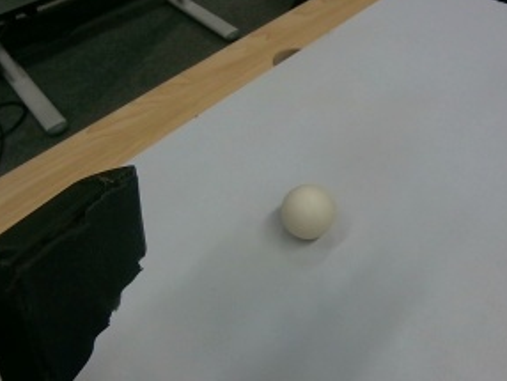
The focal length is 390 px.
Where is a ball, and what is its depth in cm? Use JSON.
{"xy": [307, 213], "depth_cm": 27.1}
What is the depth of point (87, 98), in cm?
142.8
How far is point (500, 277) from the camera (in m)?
0.270
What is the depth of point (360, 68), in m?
0.427
